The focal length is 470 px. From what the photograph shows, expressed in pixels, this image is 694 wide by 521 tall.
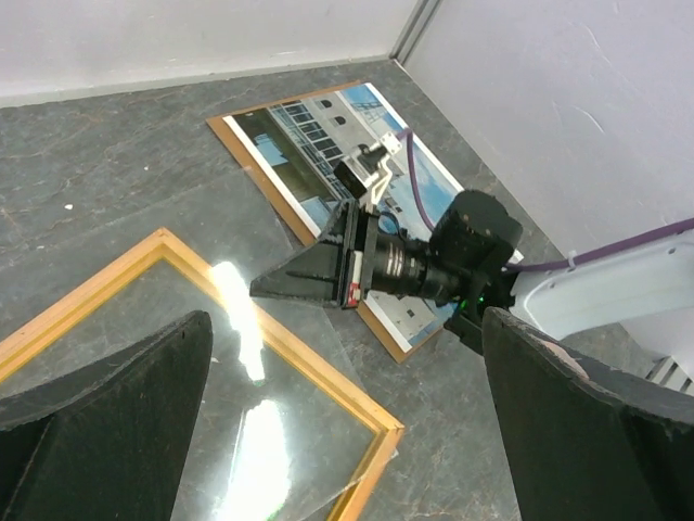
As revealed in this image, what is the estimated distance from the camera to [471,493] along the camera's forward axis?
498 millimetres

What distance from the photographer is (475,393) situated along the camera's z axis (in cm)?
56.8

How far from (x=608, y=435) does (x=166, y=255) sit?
48.8 centimetres

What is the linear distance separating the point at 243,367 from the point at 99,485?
1.324 feet

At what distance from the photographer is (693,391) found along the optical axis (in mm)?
724

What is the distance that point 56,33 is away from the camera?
52.2 centimetres

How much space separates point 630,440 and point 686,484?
1.1cm

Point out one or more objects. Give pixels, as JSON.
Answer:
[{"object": "thin clear sheet", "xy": [264, 434]}]

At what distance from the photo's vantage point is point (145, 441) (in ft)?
0.333

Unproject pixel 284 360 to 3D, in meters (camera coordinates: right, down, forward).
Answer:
(-0.066, 0.106, 0.497)

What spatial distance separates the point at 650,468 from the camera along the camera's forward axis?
6.5 centimetres

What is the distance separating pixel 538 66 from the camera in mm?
748

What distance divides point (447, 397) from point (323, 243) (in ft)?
0.830

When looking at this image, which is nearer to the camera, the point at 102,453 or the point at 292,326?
the point at 102,453

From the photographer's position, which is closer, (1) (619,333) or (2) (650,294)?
(2) (650,294)

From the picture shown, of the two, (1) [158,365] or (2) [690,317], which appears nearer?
(1) [158,365]

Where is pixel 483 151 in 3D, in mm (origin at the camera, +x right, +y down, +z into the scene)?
(255, -204, 875)

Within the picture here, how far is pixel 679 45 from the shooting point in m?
0.604
